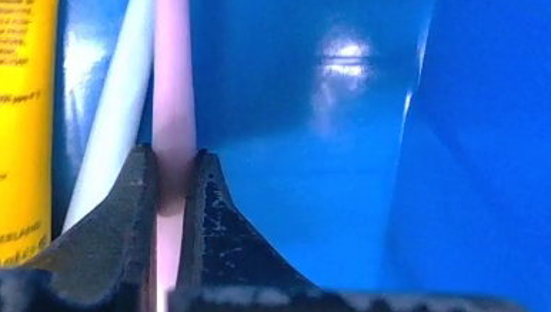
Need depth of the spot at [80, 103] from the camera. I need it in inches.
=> 5.5 inches
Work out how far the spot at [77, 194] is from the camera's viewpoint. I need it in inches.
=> 5.8 inches
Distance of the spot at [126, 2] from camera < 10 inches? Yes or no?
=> Yes
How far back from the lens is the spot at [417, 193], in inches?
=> 6.2 inches
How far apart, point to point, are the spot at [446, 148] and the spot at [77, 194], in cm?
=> 8.7 centimeters
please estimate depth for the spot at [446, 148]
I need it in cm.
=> 14.2 centimeters
